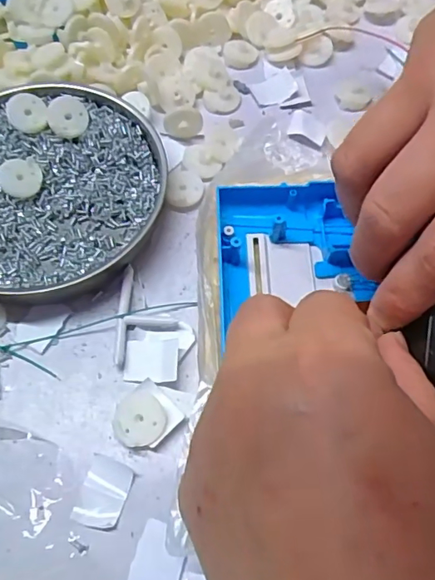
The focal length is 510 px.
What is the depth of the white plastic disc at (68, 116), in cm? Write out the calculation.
Edge pixels: (67, 95), (67, 139)
Real size ≈ 2.6 cm
Size in the image = 139 - 95 = 44 px
Distance = focal length * real size / size in the image = 510 * 2.6 / 44 = 30.1 cm
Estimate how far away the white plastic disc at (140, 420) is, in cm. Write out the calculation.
Edge pixels: (137, 391), (137, 448)
Real size ≈ 2.6 cm
Size in the image = 448 - 391 = 57 px
Distance = focal length * real size / size in the image = 510 * 2.6 / 57 = 23.3 cm
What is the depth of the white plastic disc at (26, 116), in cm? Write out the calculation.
Edge pixels: (5, 112), (47, 112)
Real size ≈ 2.4 cm
Size in the image = 47 - 5 = 42 px
Distance = focal length * real size / size in the image = 510 * 2.4 / 42 = 29.1 cm
